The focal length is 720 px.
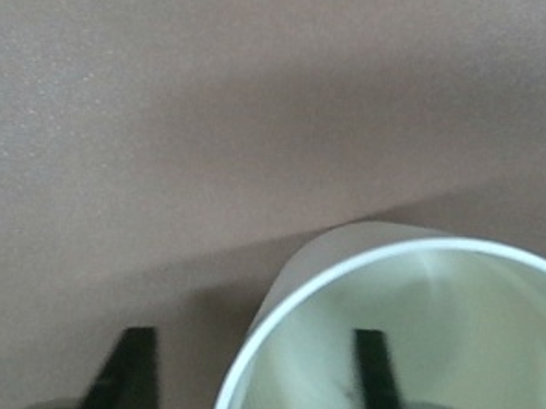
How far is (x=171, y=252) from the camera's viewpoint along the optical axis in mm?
197

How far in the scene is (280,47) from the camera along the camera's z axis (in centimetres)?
19.1

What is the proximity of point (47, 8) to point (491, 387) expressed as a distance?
0.151m

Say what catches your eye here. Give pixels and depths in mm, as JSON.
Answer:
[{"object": "cup", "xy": [515, 356], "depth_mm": 178}]

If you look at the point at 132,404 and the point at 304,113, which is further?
the point at 304,113

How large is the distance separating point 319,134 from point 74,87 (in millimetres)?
67

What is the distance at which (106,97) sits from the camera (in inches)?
7.53

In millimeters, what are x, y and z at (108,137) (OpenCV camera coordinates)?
(-44, -18, 193)

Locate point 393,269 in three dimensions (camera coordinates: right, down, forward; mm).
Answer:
(33, 17, 196)

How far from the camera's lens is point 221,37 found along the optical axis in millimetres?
190

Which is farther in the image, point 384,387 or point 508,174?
point 508,174

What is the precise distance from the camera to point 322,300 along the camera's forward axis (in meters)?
0.197

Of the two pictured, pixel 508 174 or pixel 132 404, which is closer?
pixel 132 404

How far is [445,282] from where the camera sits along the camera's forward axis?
0.195 m

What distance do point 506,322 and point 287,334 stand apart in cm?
5.7

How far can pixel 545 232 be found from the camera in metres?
0.201

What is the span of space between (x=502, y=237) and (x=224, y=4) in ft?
0.329

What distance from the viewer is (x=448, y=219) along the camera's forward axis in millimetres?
199
